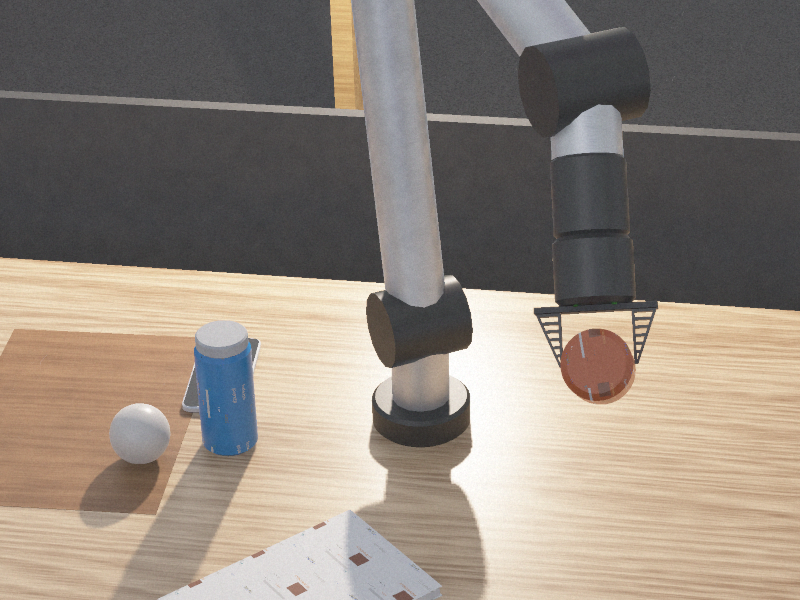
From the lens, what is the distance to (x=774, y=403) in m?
2.399

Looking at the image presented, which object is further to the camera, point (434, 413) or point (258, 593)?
point (434, 413)

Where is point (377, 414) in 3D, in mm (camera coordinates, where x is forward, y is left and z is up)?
(2353, 25, -127)

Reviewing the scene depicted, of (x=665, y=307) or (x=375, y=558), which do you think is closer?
(x=375, y=558)

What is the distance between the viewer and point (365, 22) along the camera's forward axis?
85.63 inches

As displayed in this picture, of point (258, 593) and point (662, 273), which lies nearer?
point (258, 593)

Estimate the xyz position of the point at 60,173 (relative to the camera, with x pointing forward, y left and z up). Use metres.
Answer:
(2.846, 0.456, 0.170)

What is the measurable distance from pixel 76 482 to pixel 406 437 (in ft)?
1.194

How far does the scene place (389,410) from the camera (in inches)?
92.39

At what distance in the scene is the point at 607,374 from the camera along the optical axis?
1.836 m

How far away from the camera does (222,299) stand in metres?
2.623

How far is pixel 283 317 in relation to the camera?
2.583 m

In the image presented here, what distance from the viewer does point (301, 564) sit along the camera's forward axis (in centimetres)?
215.7

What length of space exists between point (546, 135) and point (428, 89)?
2.997 meters

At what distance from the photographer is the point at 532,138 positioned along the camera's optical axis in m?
2.696

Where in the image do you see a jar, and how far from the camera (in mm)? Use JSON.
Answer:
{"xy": [225, 388], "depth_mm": 2287}

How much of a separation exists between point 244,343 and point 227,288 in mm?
375

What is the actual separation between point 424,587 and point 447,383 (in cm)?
30.2
